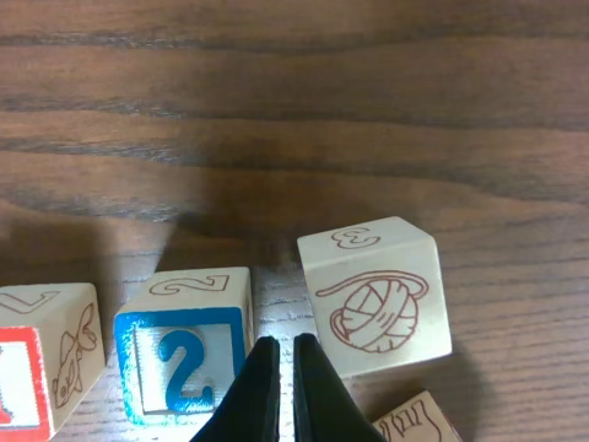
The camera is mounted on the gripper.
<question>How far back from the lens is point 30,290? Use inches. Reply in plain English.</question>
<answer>Along the camera's viewing axis, point 30,290 is 4.4 in out.</answer>
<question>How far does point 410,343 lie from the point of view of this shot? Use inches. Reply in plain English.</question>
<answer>From the viewpoint of this photo, point 410,343 is 3.7 in away.</answer>
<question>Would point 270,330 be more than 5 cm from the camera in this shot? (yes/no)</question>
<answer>Yes</answer>
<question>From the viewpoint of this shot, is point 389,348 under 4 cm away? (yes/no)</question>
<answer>No</answer>
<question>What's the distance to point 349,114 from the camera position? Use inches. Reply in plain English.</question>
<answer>Point 349,114 is at a depth of 4.4 in.</answer>
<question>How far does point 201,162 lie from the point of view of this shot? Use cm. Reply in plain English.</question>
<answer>Point 201,162 sits 11.3 cm from the camera.</answer>
